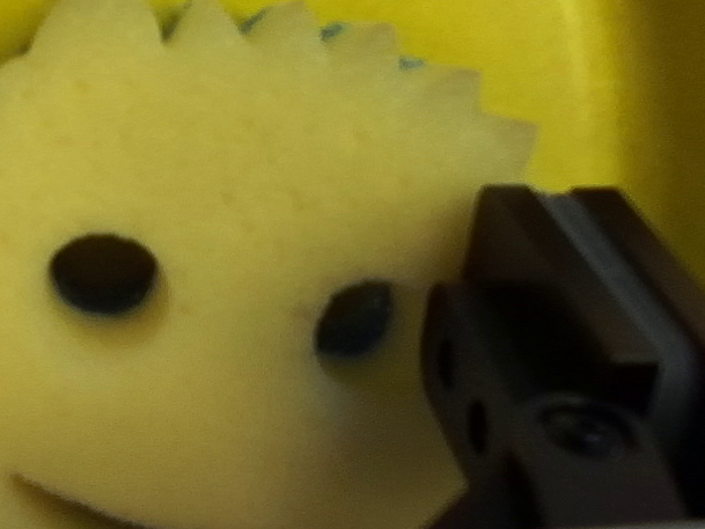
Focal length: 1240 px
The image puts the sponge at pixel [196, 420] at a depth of 168 millimetres.
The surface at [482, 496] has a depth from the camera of 118 millimetres.
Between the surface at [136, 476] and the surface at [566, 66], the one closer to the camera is the surface at [136, 476].
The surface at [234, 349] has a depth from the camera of 167 millimetres.
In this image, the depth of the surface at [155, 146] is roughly 161 millimetres.
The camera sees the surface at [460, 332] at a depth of 145 millimetres.
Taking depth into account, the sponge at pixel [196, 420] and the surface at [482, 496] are 60 millimetres apart.
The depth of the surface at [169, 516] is 170 millimetres.
